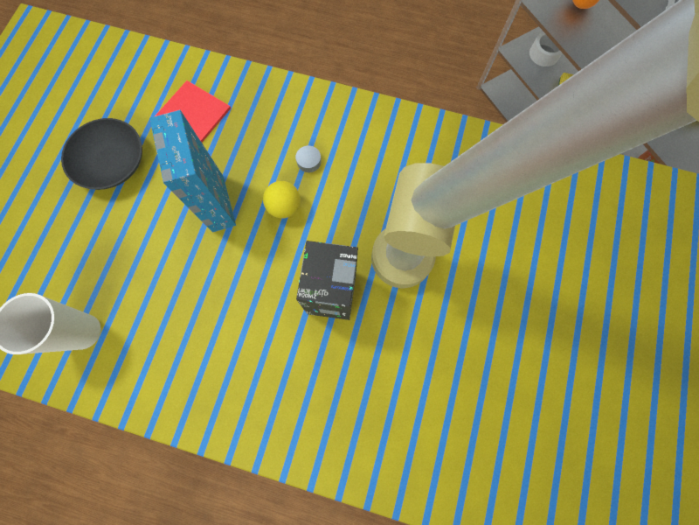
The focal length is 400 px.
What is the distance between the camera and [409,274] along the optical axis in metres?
0.575

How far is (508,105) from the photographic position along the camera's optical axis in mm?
1525

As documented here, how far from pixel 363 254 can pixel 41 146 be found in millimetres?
570

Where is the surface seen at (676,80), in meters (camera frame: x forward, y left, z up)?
(0.179, -0.147, 0.082)

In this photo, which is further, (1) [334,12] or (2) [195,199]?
(1) [334,12]

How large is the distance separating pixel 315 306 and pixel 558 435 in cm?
38.3

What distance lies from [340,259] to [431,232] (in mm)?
130

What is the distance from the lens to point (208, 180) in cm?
52.3

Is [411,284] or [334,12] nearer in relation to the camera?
[411,284]

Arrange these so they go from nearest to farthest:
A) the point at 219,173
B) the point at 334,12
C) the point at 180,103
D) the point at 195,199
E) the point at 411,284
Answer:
the point at 195,199 < the point at 411,284 < the point at 219,173 < the point at 180,103 < the point at 334,12

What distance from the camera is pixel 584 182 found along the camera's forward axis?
65.2cm

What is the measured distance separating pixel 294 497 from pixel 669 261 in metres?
1.118

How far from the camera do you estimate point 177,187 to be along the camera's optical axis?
0.479 meters

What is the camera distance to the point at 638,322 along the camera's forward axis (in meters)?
0.593

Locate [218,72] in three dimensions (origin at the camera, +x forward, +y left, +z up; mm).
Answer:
(706, 232, 337)

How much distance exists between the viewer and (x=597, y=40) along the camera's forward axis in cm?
114.8

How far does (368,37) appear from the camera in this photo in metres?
1.621

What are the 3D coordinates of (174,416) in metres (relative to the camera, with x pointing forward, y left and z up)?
(0.557, 0.245, -0.216)

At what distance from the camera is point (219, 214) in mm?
579

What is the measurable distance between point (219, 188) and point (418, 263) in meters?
0.311

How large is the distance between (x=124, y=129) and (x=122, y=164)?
57mm

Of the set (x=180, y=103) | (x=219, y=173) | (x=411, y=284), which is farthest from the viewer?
(x=180, y=103)

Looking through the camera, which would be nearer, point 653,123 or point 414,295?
point 653,123
